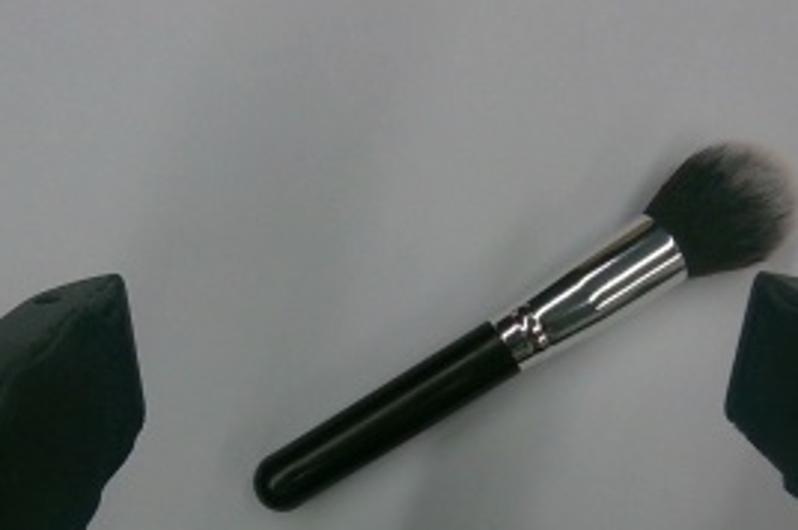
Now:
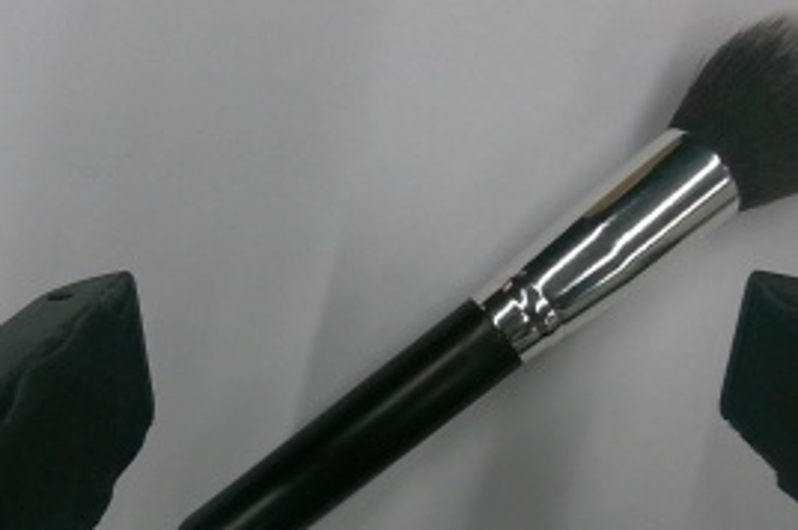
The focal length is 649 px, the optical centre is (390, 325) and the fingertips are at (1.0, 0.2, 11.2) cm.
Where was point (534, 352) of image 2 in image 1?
[532, 362]
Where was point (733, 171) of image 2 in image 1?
[683, 249]
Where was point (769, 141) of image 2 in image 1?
[707, 230]
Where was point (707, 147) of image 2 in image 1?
[665, 230]
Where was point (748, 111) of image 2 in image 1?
[693, 208]
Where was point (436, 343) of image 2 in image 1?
[457, 350]
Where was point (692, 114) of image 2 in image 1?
[658, 205]
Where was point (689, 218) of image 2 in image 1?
[649, 279]
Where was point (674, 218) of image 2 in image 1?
[638, 278]
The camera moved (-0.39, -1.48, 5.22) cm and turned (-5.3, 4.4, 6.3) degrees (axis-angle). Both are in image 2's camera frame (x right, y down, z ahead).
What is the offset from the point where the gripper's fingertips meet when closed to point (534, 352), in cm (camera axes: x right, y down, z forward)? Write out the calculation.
Match in image 1: (532, 362)
Lens distortion: small
Corrected for the turn = (532, 362) rotated by (5.3, -4.4, -6.3) degrees = (480, 289)
Parallax in y = 289 - 352 = -63 px
Pixels from centre = 289 - 325 = -36 px
Depth = (focal length · move down - pixels from centre · move ahead) / parallax = (649 · (-1.48) - (-36) · 5.22) / (-63) = (-960.52 - (-187.92)) / (-63) = -772.6 / (-63) = 12.3 cm
Right of the camera = (x - centre x) · depth / focal length = (534 - 390) · 12.3 / 649 = 2.7 cm
Down from the camera = (y - centre y) · depth / focal length = (352 - 325) · 12.3 / 649 = 0.5 cm
From the fingertips = (right, down, depth) - fingertips = (2.7, 0.5, 12.3) - (1.0, 0.2, 11.2) = (1.7, 0.3, 1.1) cm
Between the fingers? maybe
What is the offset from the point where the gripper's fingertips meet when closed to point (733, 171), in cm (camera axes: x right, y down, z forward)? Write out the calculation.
Match in image 1: (683, 249)
Lens distortion: small
Corrected for the turn = (683, 249) rotated by (5.3, -4.4, -6.3) degrees = (616, 162)
Parallax in x = 616 - 733 = -117 px
Pixels from centre = 616 - 390 = 226 px
Depth = (focal length · move right - pixels from centre · move ahead) / parallax = (649 · (-0.39) - 226 · 5.22) / (-117) = (-253.11 - 1179.72) / (-117) = -1432.83 / (-117) = 12.2 cm
Right of the camera = (x - centre x) · depth / focal length = (733 - 390) · 12.2 / 649 = 6.4 cm
Down from the camera = (y - centre y) · depth / focal length = (171 - 325) · 12.2 / 649 = -2.9 cm
From the fingertips = (right, down, depth) - fingertips = (6.4, -2.9, 12.2) - (1.0, 0.2, 11.2) = (5.4, -3.1, 1.0) cm
Between the fingers? no
